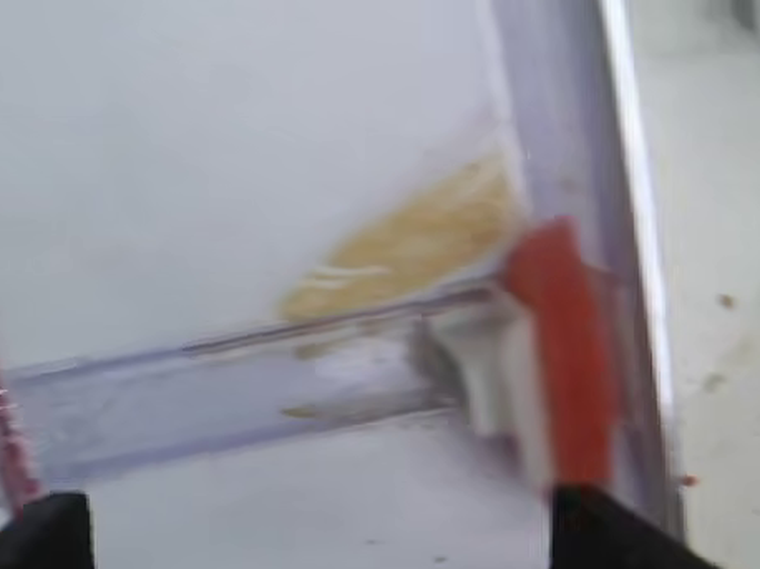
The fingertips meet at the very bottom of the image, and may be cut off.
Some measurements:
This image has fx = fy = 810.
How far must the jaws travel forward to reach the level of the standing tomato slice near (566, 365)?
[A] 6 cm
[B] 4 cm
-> A
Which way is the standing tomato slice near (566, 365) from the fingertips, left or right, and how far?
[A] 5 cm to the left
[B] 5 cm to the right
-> B
